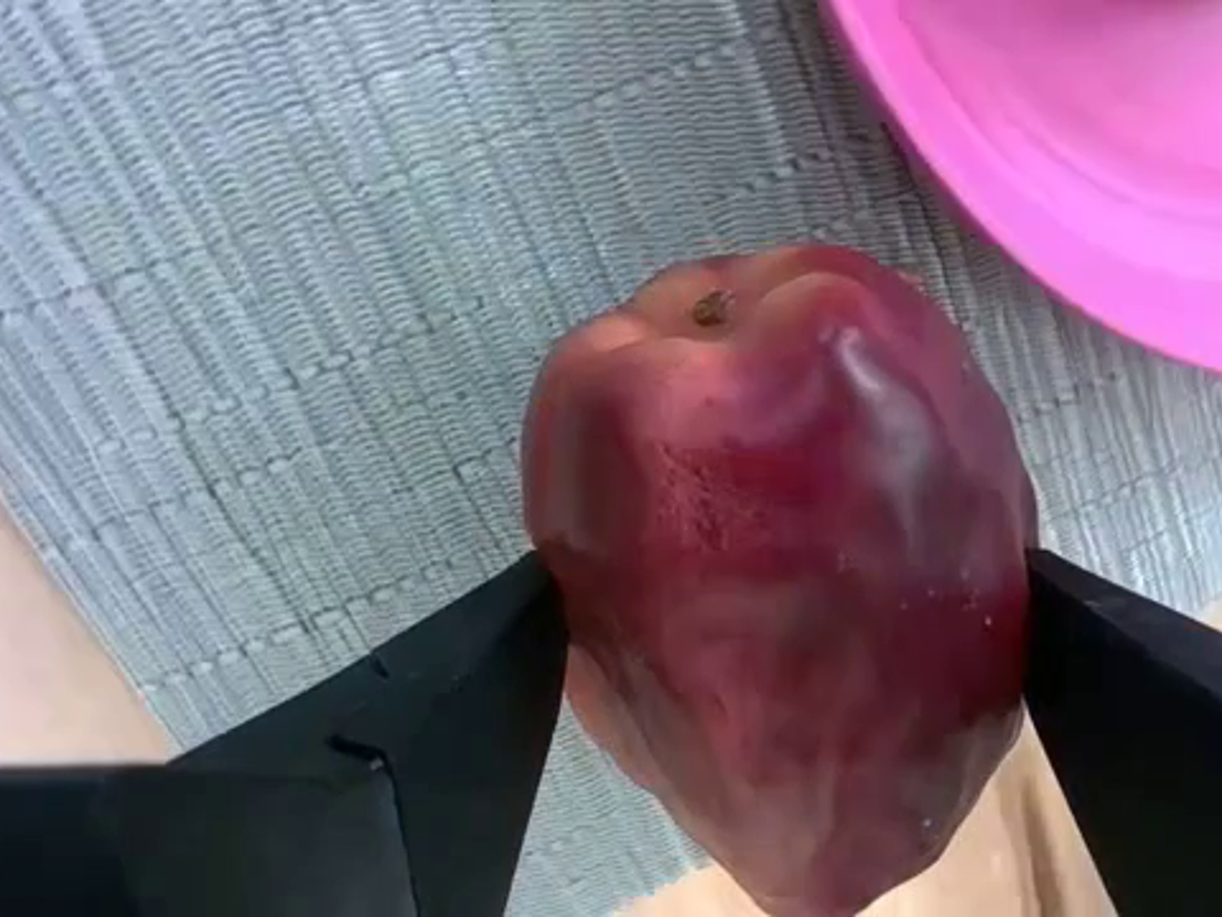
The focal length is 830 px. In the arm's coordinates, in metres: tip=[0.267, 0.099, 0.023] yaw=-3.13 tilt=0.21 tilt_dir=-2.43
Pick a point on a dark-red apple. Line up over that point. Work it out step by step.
Dark-red apple: at (782, 666)
Where the gripper would land: (811, 599)
Error right in the picture ≈ -0.009 m
Error up in the picture ≈ 0.003 m
Picture right, in the arm's axes = (cos(yaw), sin(yaw)) = (cos(-3.13), sin(-3.13)) = (-1.000, -0.012)
Picture up, in the arm's axes = (-sin(yaw), cos(yaw)) = (0.012, -1.000)
Move = error right · picture right + error up · picture up = -0.009 · (-1.000, -0.012) + 0.003 · (0.012, -1.000) = (0.009, -0.003) m
Target = tip + move = (0.267, 0.099) + (0.009, -0.003) = (0.276, 0.096) m
Length of the move = √(0.009² + (-0.003)²) = 0.009 m
Lined up before the move (within 0.02 m)? 0.009 < 0.02, so yes
